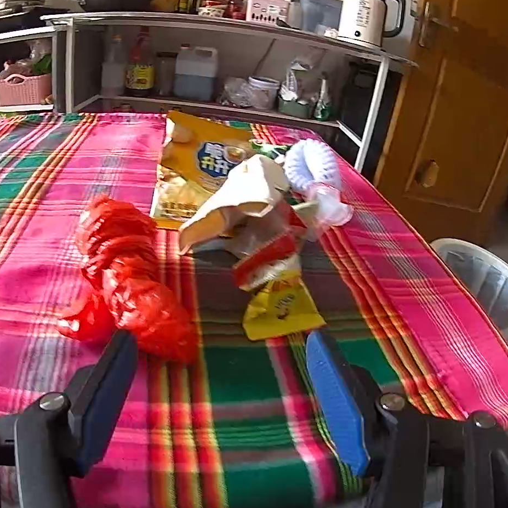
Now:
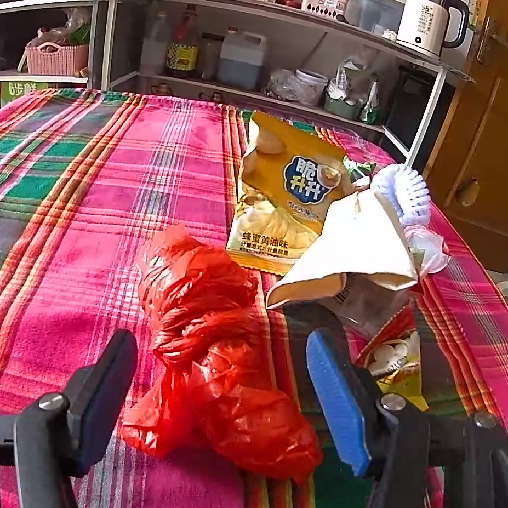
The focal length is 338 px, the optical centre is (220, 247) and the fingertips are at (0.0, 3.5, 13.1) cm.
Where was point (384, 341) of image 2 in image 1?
[263, 261]
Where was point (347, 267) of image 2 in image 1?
[220, 206]
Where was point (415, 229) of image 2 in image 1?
[317, 187]
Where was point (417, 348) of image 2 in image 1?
[297, 266]
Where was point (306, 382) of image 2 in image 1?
[206, 301]
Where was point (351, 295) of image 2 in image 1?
[244, 236]
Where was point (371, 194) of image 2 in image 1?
[256, 158]
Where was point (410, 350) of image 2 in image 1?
[288, 267]
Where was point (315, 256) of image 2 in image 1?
[207, 207]
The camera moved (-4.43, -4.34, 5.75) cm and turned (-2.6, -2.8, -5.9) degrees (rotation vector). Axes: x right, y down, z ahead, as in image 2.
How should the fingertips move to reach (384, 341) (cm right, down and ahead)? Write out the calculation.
In image 1: (263, 261)
Lens distortion: too large to triangulate
Estimated depth ≈ 14.8 cm
Right of the camera ≈ 8.1 cm
Down from the camera ≈ 4.6 cm
Offset = (right, down, depth) − fingertips = (8.1, 4.6, 14.8) − (0.0, 3.5, 13.1) = (8.1, 1.1, 1.7) cm
Between the fingers? no
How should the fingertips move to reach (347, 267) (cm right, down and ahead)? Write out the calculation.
In image 1: (220, 206)
Lens distortion: small
Corrected for the turn = (220, 206) rotated by (2.6, 2.8, 5.9) degrees = (242, 191)
Parallax in x = 242 − 347 = -105 px
Pixels from centre = 242 − 220 = 22 px
Depth = (focal length × move right − pixels from centre × move ahead) / parallax = (338 × (-4.43) − 22 × 5.75) / (-105) = (-1497.34 − 126.5) / (-105) = -1623.84 / (-105) = 15.5 cm
Right of the camera ≈ 6.2 cm
Down from the camera ≈ 1.0 cm
Offset = (right, down, depth) − fingertips = (6.2, 1.0, 15.5) − (0.0, 3.5, 13.1) = (6.2, -2.5, 2.4) cm
Between the fingers? no
